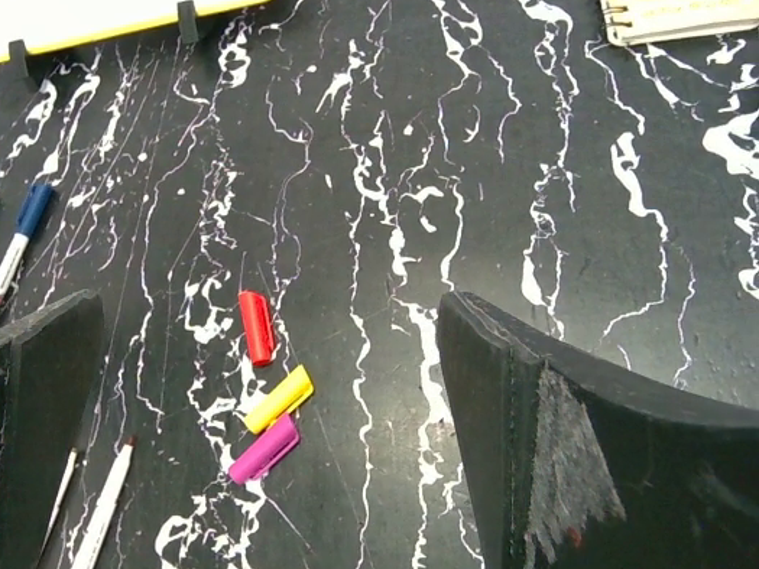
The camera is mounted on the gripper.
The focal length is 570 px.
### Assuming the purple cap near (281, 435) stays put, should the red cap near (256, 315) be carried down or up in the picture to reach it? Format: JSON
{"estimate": "down"}

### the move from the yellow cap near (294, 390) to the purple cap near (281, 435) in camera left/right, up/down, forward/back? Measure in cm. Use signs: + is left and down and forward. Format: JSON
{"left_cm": 0.6, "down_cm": 2.0, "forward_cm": -0.9}

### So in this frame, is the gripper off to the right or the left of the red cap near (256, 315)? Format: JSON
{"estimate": "right"}

